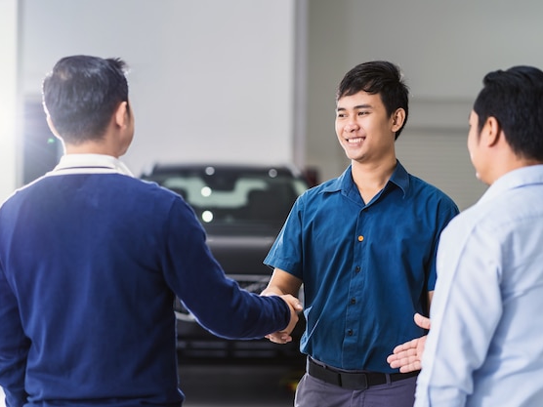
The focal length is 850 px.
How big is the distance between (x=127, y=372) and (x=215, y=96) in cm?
781

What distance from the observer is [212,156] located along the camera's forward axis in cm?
941

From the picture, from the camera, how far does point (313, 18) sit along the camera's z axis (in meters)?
11.7

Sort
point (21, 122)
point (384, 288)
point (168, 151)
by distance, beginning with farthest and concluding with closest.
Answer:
point (168, 151) → point (21, 122) → point (384, 288)

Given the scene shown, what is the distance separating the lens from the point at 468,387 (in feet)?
5.01

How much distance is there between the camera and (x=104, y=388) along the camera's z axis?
5.47 feet

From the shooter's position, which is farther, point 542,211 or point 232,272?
point 232,272

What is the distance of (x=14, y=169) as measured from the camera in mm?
7010

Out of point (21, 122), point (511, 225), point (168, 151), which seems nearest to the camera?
point (511, 225)

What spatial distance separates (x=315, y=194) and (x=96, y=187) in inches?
35.2

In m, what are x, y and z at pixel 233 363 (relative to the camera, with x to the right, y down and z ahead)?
(-0.21, 0.91, 4.85)

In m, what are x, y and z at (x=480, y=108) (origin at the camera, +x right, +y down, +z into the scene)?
(0.40, -0.18, 1.65)

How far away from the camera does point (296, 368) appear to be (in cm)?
498

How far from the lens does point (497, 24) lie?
11.9m

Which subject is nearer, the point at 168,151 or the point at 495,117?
the point at 495,117

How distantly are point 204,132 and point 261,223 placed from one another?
4.00 metres

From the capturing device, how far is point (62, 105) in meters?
1.75

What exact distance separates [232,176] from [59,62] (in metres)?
4.06

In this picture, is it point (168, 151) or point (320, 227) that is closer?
point (320, 227)

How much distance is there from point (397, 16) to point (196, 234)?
34.3 feet

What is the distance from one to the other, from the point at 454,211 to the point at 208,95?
7.21m

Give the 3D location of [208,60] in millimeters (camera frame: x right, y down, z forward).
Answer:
(-688, -1568, 9337)

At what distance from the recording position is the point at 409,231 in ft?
7.53
